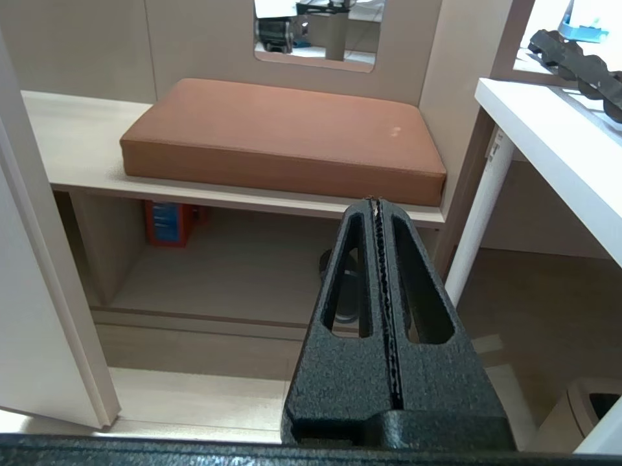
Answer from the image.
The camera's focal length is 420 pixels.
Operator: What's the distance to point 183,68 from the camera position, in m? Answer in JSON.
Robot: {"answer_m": 1.185}
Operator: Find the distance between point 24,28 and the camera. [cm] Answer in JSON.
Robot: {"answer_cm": 114.8}
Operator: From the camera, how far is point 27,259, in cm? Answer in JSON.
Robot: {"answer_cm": 62.2}
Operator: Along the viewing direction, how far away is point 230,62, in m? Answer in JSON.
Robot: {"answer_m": 1.169}
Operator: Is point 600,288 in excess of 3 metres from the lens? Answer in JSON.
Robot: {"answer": false}
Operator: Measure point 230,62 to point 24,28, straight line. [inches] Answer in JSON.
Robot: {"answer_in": 21.7}
